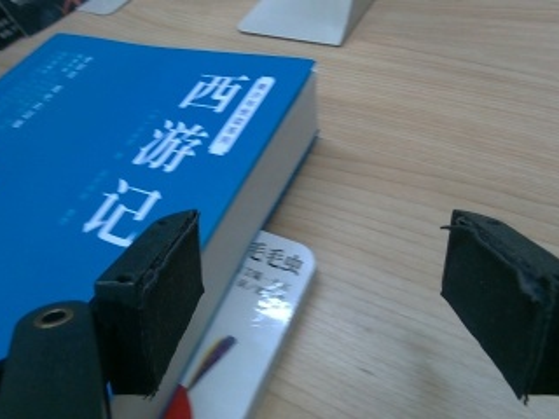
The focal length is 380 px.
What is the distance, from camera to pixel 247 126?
14.7 cm

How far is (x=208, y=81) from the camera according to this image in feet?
0.558

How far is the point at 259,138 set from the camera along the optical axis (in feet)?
0.465

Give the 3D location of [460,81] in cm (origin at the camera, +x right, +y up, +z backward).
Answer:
(9.9, 7.1, -20.4)

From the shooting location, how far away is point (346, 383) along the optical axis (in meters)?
0.131

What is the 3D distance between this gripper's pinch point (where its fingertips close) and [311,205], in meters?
0.065

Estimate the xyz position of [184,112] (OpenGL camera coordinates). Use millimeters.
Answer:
(-40, 41, -160)

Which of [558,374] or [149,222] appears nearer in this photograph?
[558,374]

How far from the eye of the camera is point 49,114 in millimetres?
178

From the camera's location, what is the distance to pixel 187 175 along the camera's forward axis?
0.138 meters

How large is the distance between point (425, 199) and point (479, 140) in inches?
1.76

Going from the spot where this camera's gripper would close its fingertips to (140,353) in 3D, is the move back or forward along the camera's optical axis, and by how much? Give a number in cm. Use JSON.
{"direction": "back", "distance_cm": 4.4}

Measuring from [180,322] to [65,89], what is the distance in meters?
0.158

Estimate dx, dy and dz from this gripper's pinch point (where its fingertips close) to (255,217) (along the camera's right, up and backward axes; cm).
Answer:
(-2.2, 0.3, -4.0)

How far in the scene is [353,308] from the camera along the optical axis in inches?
5.73

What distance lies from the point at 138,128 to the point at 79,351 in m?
0.120

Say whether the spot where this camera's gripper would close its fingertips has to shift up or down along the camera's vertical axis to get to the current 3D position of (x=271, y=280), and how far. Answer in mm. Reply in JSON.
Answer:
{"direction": "down", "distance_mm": 21}

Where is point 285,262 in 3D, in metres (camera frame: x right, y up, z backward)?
(0.003, -0.021, -0.149)

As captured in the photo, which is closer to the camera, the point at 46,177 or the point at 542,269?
the point at 542,269

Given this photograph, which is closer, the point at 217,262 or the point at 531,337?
the point at 531,337

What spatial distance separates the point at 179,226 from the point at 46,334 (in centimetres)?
3.4

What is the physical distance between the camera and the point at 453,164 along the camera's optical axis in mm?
174

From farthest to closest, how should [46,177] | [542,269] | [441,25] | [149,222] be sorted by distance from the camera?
[441,25] → [46,177] → [149,222] → [542,269]

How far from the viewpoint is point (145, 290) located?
0.218ft

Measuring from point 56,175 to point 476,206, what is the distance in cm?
17.3

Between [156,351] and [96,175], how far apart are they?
98mm

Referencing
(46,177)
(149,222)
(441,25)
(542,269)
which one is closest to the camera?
(542,269)
